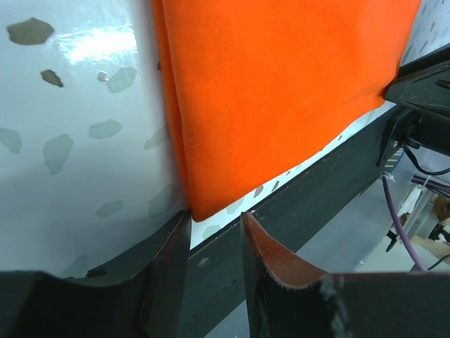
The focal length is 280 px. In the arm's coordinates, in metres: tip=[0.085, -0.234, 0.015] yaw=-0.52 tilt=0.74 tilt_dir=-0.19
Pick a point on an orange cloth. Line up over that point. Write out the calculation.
Orange cloth: at (266, 77)
Where the gripper would land: (210, 213)
Error right in the image ≈ 0.037 m
Error up in the image ≈ 0.066 m
Image right, in the arm's axes = (cos(yaw), sin(yaw)) = (cos(-0.52), sin(-0.52)) = (0.868, -0.497)
Image up, in the arm's axes = (-sin(yaw), cos(yaw)) = (0.497, 0.868)
Move = error right · image right + error up · image up = 0.037 · (0.868, -0.497) + 0.066 · (0.497, 0.868) = (0.065, 0.039) m
Target = tip + move = (0.085, -0.234) + (0.065, 0.039) = (0.150, -0.195) m
Length of the move = √(0.065² + 0.039²) = 0.076 m
Already lined up (within 0.02 m)? 0.076 ≥ 0.02, so no
